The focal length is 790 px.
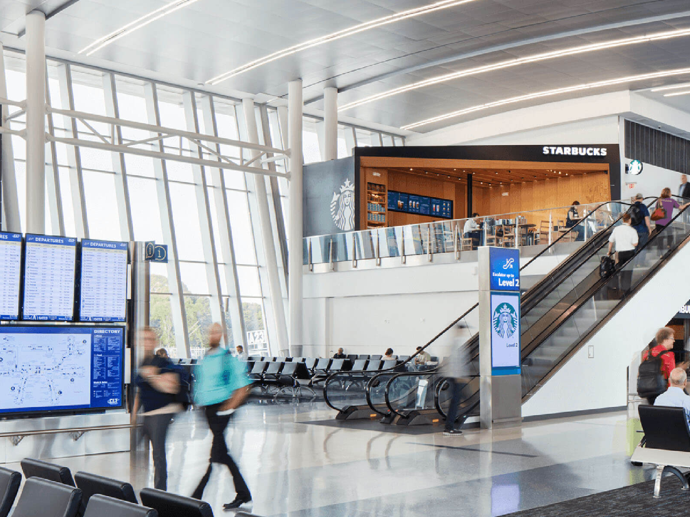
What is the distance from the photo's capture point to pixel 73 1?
16844mm

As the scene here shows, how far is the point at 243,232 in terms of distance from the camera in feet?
77.4

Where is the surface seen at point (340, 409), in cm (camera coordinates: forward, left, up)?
(1264, 7, -242)

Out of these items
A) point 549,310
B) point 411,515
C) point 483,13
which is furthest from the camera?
point 483,13

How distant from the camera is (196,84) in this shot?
2331 cm

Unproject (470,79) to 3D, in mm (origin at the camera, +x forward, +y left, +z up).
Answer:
(22702, -3632, 5208)

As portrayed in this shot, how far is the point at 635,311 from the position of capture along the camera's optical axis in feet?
43.9

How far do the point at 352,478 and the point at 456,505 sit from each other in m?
1.45

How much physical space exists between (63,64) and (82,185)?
3500mm

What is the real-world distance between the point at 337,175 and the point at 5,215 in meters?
8.75

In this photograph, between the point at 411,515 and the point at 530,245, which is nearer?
the point at 411,515

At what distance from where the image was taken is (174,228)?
71.8ft

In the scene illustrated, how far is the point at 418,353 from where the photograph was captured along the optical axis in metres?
12.3

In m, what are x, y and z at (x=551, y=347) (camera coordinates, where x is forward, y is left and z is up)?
(12.19, -3.23, -1.38)

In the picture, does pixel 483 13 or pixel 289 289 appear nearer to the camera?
pixel 483 13

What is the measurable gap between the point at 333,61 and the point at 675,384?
1575cm

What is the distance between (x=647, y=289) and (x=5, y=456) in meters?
10.6

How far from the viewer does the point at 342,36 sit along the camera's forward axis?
19.1 m

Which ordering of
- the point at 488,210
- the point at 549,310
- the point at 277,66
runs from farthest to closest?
the point at 488,210 > the point at 277,66 > the point at 549,310

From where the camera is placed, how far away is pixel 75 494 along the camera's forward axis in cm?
298

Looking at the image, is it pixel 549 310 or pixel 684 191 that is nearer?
pixel 549 310

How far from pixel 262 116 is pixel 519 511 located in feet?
68.7

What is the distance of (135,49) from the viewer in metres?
20.4
